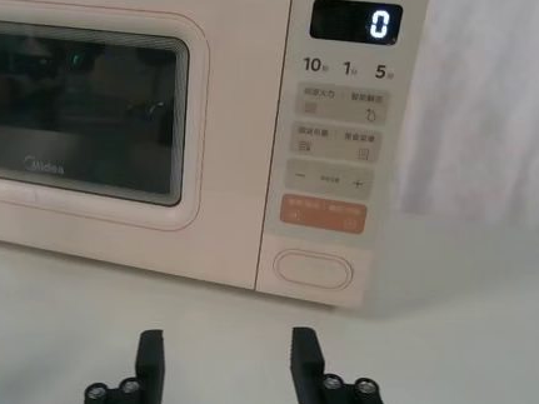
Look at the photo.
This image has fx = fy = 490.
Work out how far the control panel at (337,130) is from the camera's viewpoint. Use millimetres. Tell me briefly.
The estimated depth of the control panel at (337,130) from the camera is 322 millimetres.
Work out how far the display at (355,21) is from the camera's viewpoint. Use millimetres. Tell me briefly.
The estimated depth of the display at (355,21) from the camera is 296 millimetres.
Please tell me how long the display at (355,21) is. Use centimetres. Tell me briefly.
The maximum extent of the display at (355,21) is roughly 5.1 centimetres.
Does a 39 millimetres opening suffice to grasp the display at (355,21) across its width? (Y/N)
Y
